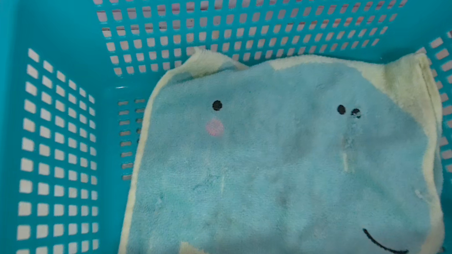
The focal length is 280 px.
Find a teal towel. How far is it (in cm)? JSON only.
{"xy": [288, 163], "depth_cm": 23.0}
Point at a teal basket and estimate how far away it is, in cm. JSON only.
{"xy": [98, 21], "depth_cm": 19.7}
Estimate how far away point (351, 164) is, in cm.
23.1
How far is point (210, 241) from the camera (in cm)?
21.1
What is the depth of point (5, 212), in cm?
12.9
